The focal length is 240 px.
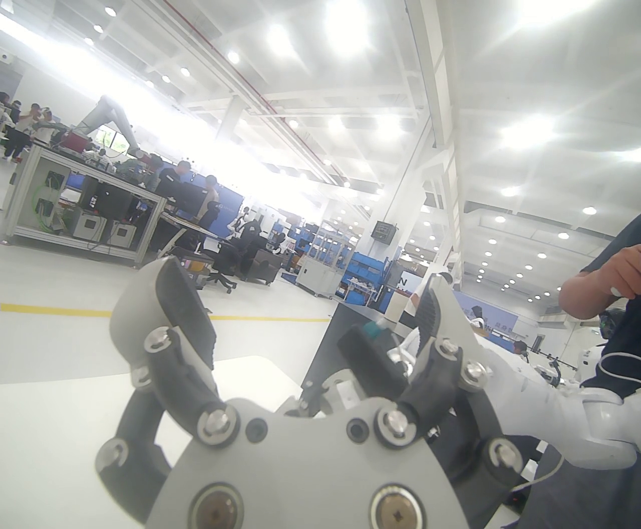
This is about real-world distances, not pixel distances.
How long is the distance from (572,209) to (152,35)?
30.296 ft

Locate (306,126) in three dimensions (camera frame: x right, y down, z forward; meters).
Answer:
(-0.132, -3.458, 5.945)

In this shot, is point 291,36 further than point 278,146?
No

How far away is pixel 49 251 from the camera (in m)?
2.36

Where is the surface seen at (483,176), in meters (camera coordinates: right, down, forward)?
(3.496, -1.799, 4.715)

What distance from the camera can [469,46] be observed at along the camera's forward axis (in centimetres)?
282.3

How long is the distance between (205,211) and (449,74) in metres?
4.09

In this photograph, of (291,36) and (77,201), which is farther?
(291,36)

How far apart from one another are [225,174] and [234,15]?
3.39 metres

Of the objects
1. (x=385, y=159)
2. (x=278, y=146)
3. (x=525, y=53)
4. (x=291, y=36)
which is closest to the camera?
(x=525, y=53)

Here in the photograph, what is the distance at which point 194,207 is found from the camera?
3.21 m

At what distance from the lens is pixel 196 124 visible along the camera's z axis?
22.403ft

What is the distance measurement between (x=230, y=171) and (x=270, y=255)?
10.528 ft

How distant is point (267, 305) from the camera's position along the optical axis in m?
3.95

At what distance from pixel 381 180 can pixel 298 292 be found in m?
3.63

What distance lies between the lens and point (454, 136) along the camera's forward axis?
4.24m

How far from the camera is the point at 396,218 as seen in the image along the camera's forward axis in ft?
15.77

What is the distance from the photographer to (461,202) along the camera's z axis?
582.8cm

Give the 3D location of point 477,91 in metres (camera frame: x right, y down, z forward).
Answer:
(2.446, -2.537, 3.311)

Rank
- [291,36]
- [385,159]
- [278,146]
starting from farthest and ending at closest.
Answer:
[278,146] → [385,159] → [291,36]

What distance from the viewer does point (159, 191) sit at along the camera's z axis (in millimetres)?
2989

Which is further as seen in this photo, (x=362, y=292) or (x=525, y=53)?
(x=362, y=292)

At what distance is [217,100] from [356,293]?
20.364 feet
